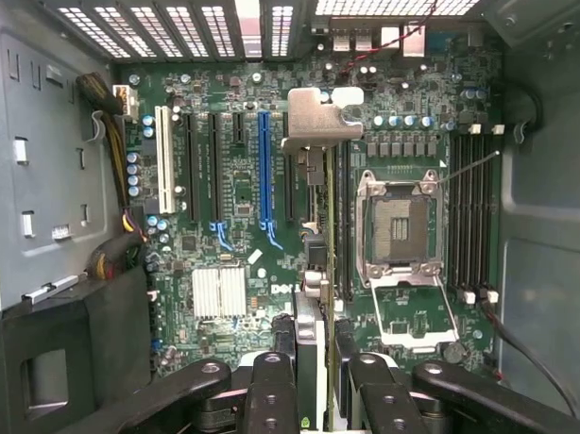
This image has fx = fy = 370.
### Where in the image can you see the CPU socket? If it isn't there, say n/a.
(397, 225)

### What is the distance between the camera and the motherboard at (235, 253), in inches? Round it. If it isn't there, say n/a.
about 13 inches

### how far apart the point at (216, 323) and the point at (552, 21)
(Unit: inches) Round it.
about 13 inches

### what depth is the point at (84, 313) at
(Unit: inches) Round it.
about 8 inches

